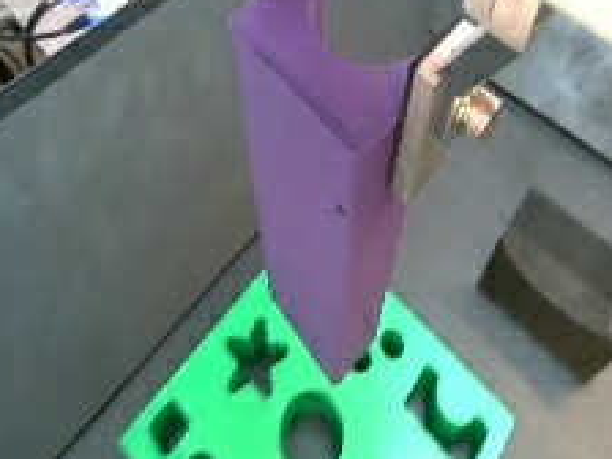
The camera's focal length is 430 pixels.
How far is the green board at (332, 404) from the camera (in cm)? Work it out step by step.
Physical size ≈ 29.0 cm
Endpoints: (151, 404), (498, 404)
Size in pixels = 498 - 151 = 347 px
Distance = focal length * physical size / size in pixels = 430 * 29.0 / 347 = 35.9 cm
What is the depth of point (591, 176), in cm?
52.6
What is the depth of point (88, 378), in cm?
39.1
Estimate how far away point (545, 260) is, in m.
0.464
